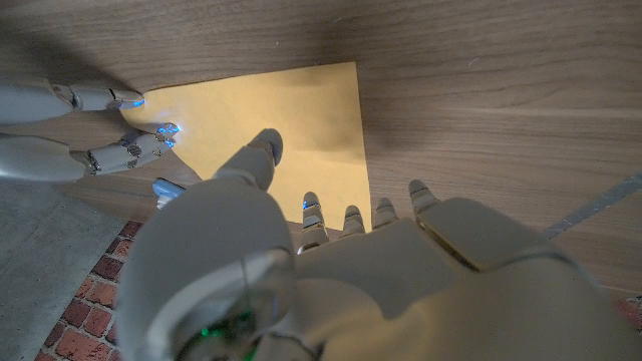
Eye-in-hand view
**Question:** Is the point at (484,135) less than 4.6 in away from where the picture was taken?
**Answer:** no

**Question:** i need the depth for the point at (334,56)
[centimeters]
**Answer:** 18.0 cm

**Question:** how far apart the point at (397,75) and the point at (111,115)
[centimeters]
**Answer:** 39.2 cm

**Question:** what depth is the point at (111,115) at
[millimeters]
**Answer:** 326 mm

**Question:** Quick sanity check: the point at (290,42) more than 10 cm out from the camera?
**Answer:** yes

